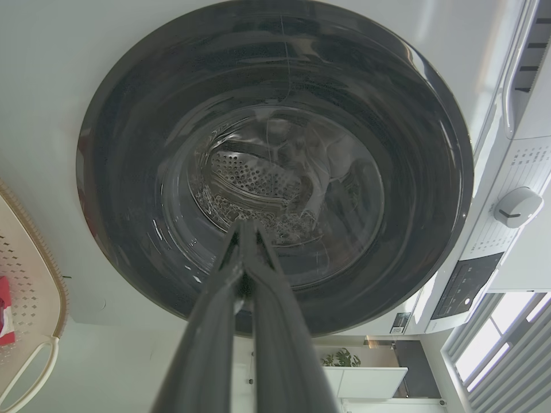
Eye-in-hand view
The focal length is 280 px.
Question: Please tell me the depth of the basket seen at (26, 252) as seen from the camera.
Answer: 36 cm

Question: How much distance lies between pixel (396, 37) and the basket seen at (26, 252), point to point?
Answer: 53 cm

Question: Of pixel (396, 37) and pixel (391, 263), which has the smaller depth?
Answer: Pixel (396, 37)

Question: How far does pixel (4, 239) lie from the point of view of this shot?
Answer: 35 cm

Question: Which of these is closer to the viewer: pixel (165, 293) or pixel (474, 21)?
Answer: Pixel (474, 21)

